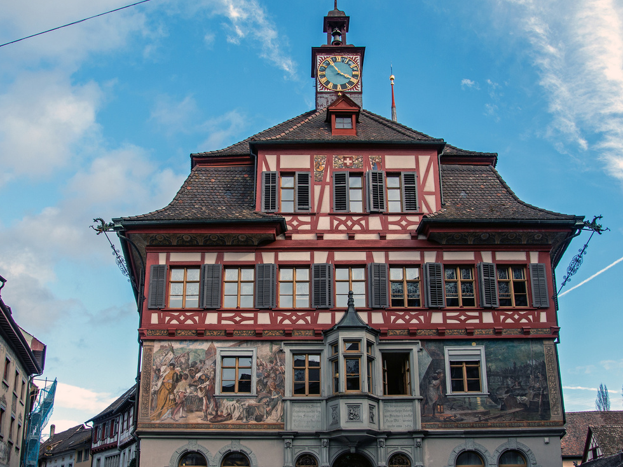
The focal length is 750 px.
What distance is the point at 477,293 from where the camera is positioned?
27.9 m

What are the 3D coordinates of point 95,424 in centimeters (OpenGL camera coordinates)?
(-2145, -1897, -7376)

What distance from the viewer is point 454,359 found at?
27008 millimetres

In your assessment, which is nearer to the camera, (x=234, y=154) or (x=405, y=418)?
(x=405, y=418)

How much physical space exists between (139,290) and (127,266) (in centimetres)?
120

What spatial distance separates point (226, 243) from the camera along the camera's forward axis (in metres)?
28.2

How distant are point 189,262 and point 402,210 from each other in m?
8.41

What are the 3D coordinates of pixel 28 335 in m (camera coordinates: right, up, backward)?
(-21.42, -7.74, -56.39)

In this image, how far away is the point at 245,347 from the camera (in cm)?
2697

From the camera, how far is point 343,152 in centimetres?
2979

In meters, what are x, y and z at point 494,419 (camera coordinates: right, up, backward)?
(6.43, -6.53, -26.29)

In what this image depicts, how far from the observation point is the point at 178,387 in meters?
26.5

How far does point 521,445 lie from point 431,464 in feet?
10.6

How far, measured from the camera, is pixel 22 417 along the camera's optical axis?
175 feet

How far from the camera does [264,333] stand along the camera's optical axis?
88.9 feet

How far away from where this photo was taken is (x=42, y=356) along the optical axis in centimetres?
5916

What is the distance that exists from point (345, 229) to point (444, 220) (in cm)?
377

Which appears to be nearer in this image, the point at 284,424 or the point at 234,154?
the point at 284,424

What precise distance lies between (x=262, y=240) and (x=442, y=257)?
678 cm

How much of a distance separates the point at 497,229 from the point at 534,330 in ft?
13.0
